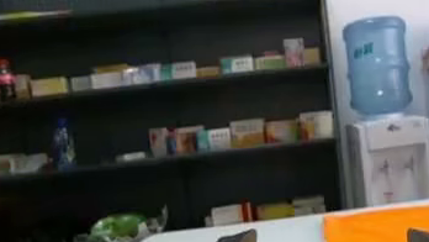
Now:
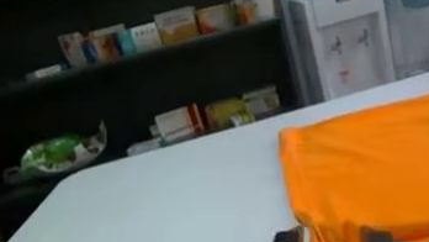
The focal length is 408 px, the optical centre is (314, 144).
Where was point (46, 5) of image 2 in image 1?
[147, 104]
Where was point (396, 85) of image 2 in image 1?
[423, 201]
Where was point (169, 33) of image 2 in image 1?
[239, 139]
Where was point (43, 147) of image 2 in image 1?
[112, 220]
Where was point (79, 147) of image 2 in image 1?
[142, 225]
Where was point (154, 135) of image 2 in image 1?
[208, 225]
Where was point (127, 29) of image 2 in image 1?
[206, 130]
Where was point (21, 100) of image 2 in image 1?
[105, 177]
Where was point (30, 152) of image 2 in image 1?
[100, 223]
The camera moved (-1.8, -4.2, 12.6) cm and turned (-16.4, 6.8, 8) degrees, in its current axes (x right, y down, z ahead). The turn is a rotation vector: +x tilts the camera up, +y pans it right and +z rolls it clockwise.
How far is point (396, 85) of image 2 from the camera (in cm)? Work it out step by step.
In image 1: (423, 201)
Lens distortion: small
With the camera's turn undone = (423, 201) rotated by (16.4, -6.8, -8) degrees = (371, 72)
Parallax in x = 371 - 396 = -25 px
Pixels from centre = 371 - 314 = 57 px
Depth = (focal length * move right - pixels from centre * move ahead) / parallax = (408 * (-1.8) - 57 * 12.6) / (-25) = (-734.4 - 718.2) / (-25) = -1452.6 / (-25) = 58.1 cm
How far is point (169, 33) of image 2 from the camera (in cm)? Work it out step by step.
In image 1: (239, 139)
Lens distortion: small
With the camera's turn undone = (239, 139) rotated by (16.4, -6.8, -8) degrees = (174, 32)
Parallax in x = 174 - 169 = 5 px, too small to triangulate
Estimated depth: about 156.7 cm
